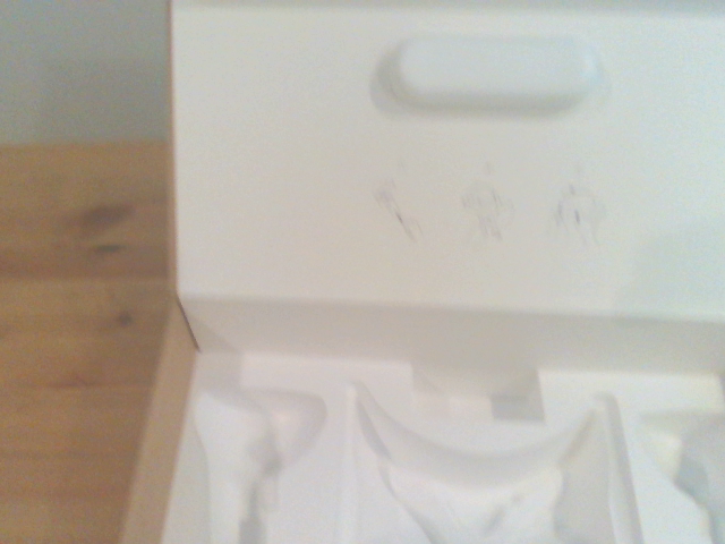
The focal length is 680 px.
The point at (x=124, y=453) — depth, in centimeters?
52.3cm
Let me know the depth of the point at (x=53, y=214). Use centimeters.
66.4cm
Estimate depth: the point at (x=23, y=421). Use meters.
0.540m
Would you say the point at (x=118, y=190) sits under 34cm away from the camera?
Nope
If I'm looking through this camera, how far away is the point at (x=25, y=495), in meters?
0.506m
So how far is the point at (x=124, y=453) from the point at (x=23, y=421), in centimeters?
8.9cm
